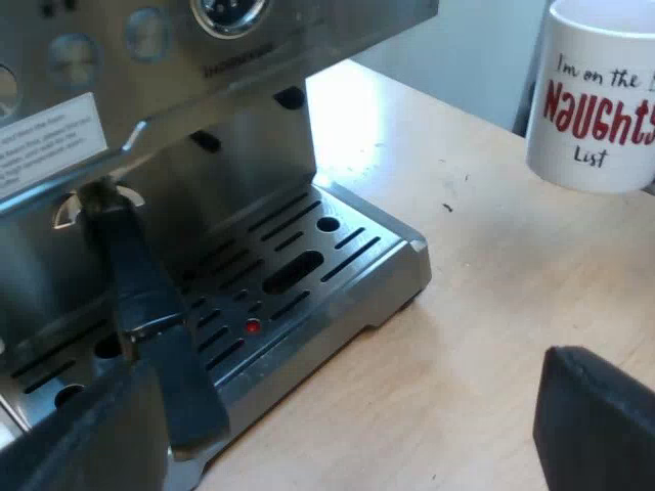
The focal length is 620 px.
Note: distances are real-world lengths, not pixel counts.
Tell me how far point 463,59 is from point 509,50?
0.368 ft

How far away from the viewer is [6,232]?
0.34 metres

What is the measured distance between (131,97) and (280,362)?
0.21 metres

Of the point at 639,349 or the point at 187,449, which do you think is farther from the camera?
the point at 639,349

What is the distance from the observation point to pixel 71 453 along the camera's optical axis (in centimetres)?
8.2

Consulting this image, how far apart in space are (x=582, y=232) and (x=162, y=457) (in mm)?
533

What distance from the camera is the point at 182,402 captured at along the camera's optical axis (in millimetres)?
210

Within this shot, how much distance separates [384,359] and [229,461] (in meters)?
0.13

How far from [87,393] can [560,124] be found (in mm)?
330

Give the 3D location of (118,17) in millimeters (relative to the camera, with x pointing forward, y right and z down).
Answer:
(215, -75, -84)

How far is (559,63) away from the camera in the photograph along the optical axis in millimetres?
348

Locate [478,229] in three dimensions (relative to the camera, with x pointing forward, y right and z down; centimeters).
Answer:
(57.5, 13.2, -2.9)

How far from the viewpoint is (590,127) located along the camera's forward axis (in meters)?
0.35

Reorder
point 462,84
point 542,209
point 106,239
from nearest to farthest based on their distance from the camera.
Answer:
point 106,239 < point 542,209 < point 462,84

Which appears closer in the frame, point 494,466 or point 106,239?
point 106,239

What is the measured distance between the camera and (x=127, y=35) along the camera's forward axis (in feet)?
0.72

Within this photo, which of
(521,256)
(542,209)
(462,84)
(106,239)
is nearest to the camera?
(106,239)

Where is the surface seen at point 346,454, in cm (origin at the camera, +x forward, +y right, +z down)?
(40.6, 0.7, 12.6)

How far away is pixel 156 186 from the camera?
0.41 m

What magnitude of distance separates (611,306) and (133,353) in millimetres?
413

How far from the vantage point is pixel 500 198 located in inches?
24.04

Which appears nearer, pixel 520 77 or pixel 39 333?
pixel 39 333

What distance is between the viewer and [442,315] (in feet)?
1.63
